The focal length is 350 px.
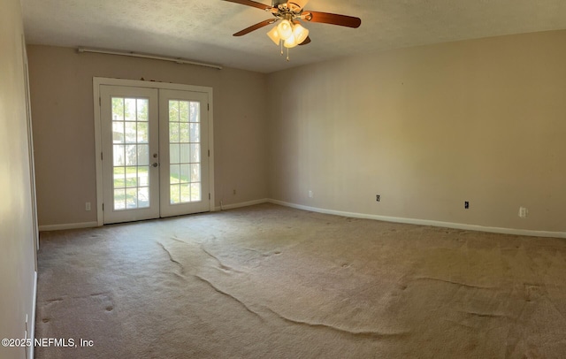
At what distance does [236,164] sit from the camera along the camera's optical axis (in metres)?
6.85

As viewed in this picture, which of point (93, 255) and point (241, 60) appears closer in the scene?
point (93, 255)

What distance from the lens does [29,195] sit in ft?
9.55

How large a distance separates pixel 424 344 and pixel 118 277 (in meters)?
2.70

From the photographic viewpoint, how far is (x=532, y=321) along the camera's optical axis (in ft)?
8.21

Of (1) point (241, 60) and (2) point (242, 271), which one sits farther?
(1) point (241, 60)

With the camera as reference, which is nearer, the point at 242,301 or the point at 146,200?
the point at 242,301

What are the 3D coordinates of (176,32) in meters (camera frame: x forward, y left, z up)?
(4.44, 1.35, 1.87)

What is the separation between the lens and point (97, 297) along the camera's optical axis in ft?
9.55

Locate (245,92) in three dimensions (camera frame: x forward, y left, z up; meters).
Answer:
(6.89, 0.74, 1.72)

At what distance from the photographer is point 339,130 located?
239 inches

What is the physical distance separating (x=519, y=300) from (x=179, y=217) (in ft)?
15.7

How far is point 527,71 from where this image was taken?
14.9 feet

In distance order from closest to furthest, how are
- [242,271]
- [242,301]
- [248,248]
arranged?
1. [242,301]
2. [242,271]
3. [248,248]

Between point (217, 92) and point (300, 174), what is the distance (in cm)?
217

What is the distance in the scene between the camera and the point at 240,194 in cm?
695

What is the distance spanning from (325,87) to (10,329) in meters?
5.64

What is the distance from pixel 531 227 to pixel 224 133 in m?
5.07

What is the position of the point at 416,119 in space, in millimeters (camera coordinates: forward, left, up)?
(5285, -2013, 903)

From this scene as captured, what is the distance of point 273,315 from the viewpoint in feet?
8.58

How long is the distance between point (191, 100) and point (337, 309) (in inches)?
181

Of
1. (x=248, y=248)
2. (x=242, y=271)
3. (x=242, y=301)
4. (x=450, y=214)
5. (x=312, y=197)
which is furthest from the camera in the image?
(x=312, y=197)

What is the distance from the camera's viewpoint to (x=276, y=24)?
4.08m
